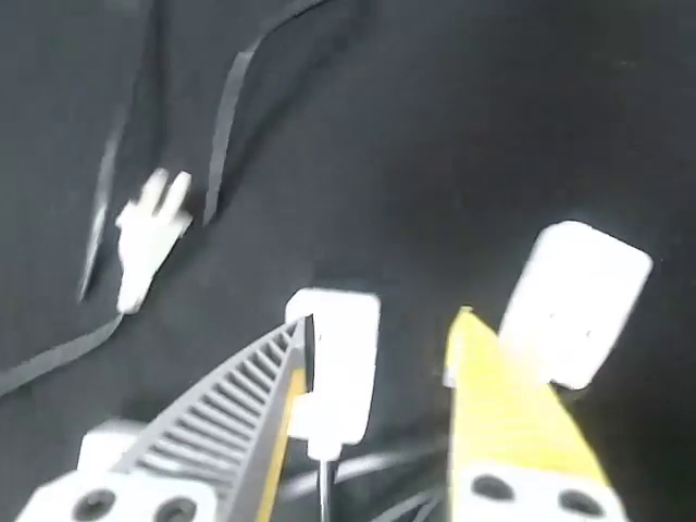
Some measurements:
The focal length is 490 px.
Query: What's the z-distance of point (x=36, y=171) from the camera?
Result: About 0.197 metres.
Query: What's the length of the vector from point (x=60, y=232) to point (x=183, y=45)?
Result: About 0.087 metres.
Query: Estimate, in the real 3D scene, the distance from point (x=415, y=262) to point (x=516, y=262).
Result: About 0.035 metres.
Query: Guess how far point (x=537, y=282) is from the lens.
Result: About 0.165 metres.
Query: what depth is point (x=127, y=236) at
Result: About 0.184 metres.
